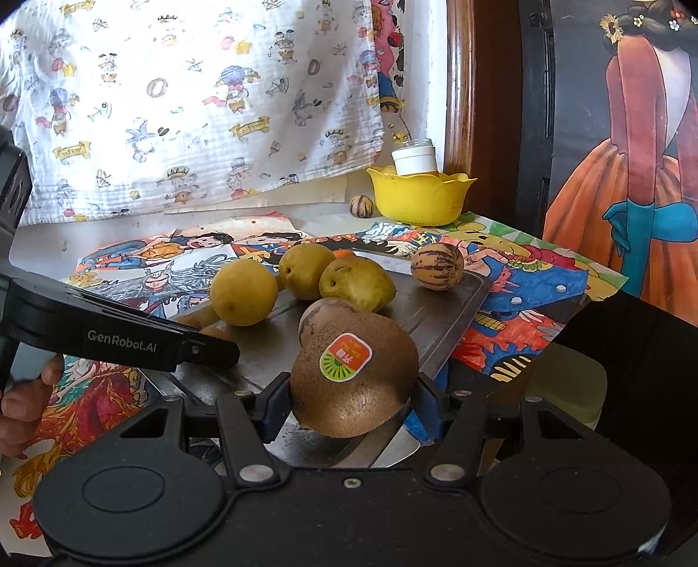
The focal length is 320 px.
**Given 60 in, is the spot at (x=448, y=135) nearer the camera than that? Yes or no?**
yes

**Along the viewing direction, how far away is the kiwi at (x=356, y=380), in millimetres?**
The kiwi at (x=356, y=380) lies at roughly 114 mm from the camera.

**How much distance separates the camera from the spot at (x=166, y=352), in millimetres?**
In this image, the depth of the spot at (x=166, y=352) is roughly 129 mm.

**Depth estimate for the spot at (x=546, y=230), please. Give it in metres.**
Along the camera's viewing axis, the spot at (x=546, y=230) is 0.727 m out.

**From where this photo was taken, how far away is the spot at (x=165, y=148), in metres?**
The distance between the lens and the spot at (x=165, y=148) is 0.399 m.

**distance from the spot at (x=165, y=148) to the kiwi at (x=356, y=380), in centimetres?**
distance from the spot at (x=165, y=148) to the kiwi at (x=356, y=380) is roughly 48.1 cm

